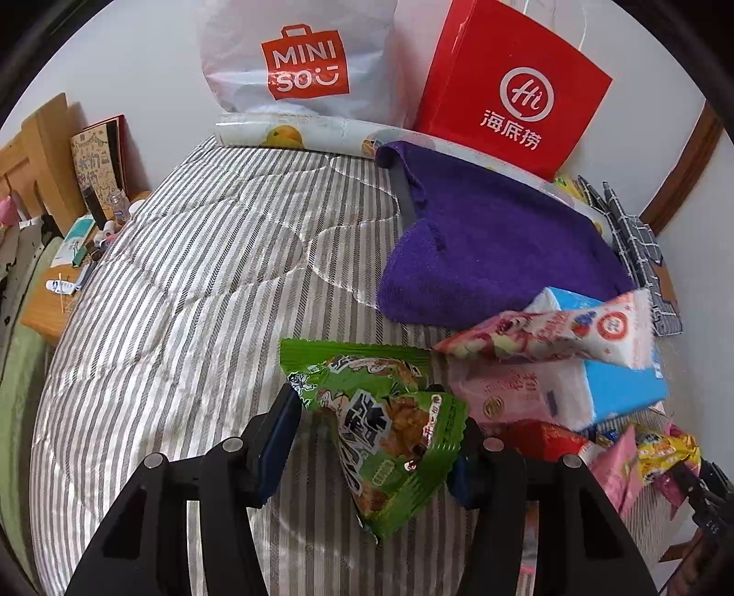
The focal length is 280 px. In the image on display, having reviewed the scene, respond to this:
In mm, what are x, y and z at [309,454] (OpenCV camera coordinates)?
(-25, 64, 120)

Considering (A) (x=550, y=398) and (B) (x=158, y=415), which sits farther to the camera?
(A) (x=550, y=398)

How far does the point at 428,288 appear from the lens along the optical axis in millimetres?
157

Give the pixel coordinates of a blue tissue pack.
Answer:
[624, 385]

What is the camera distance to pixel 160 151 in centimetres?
38.7

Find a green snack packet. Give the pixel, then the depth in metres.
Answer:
[390, 427], 0.080 metres

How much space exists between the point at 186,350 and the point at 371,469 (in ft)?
0.387

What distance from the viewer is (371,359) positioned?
0.107 meters

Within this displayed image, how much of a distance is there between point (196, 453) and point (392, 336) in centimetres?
12.6

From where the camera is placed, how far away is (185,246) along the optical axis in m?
0.174

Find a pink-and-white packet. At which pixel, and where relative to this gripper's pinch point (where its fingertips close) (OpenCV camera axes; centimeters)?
(564, 328), offset (9.0, -3.0, -2.9)

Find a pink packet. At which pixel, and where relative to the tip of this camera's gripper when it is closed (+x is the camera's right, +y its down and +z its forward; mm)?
[509,394], offset (77, 5, -2)

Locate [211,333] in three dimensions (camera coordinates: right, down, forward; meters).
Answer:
(-0.085, 0.008, 0.144)

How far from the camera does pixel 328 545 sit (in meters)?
0.096

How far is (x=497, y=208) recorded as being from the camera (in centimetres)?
28.8

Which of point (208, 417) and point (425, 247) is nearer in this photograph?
point (208, 417)

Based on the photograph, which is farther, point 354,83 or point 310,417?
point 354,83

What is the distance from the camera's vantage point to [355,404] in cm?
8.9

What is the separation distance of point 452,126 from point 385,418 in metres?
0.380

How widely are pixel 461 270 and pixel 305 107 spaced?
0.252m

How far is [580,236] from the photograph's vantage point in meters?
0.314
